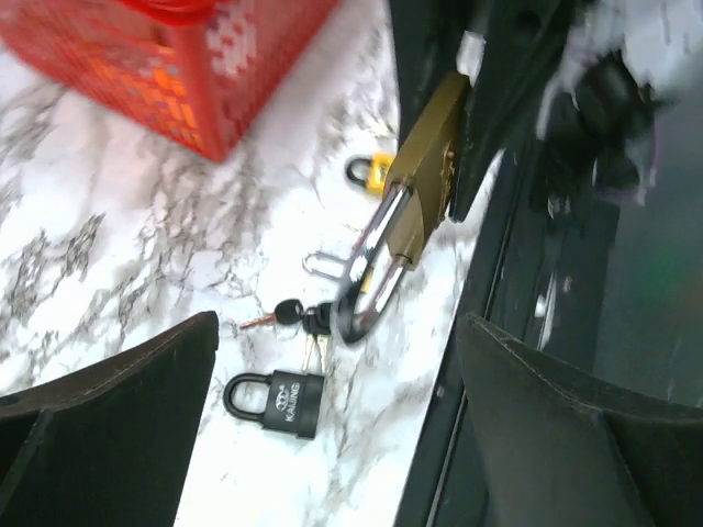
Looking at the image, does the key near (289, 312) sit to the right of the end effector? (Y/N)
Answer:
N.
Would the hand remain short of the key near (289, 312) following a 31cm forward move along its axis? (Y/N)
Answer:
N.
